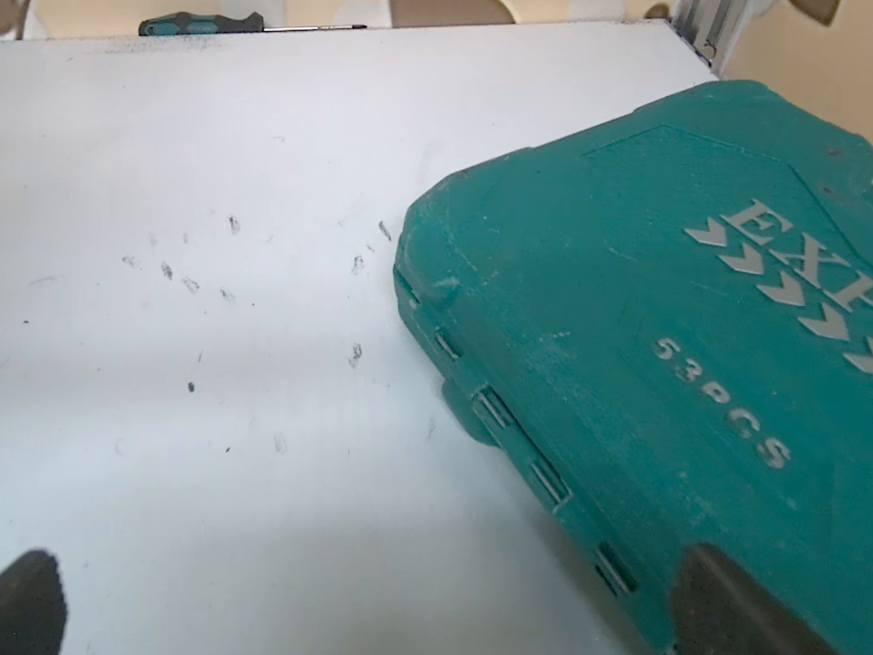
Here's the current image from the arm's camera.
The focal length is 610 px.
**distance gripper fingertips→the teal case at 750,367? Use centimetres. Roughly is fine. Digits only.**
13

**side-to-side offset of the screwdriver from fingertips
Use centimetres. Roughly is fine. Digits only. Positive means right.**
-13

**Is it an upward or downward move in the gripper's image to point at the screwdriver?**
up

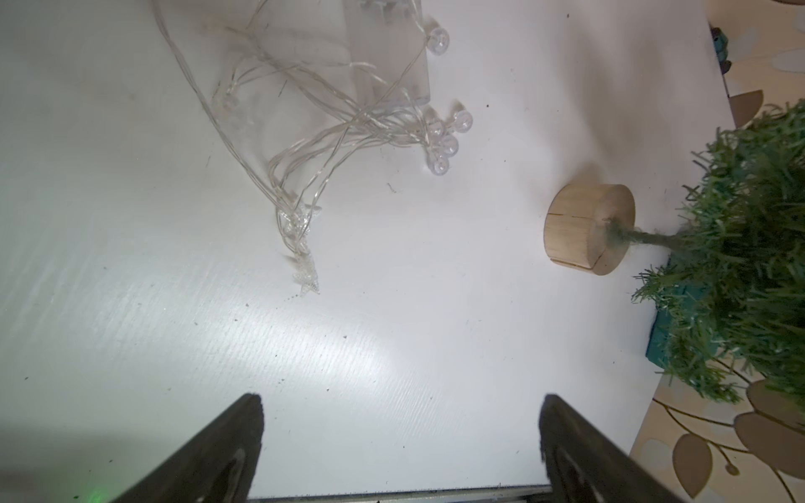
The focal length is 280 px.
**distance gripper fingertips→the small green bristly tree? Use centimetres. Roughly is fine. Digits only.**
28

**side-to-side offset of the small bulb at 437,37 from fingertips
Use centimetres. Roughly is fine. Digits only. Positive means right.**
3

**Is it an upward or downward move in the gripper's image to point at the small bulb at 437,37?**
up

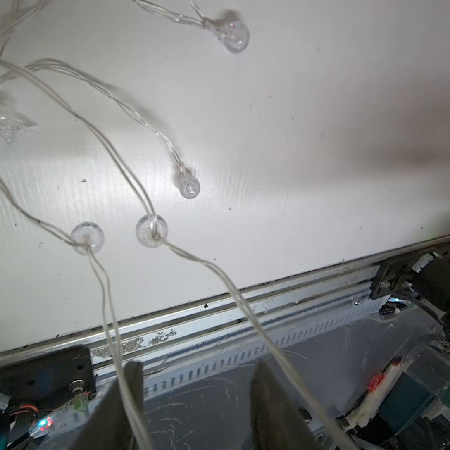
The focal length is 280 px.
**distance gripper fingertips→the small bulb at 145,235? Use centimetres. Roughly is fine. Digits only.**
15

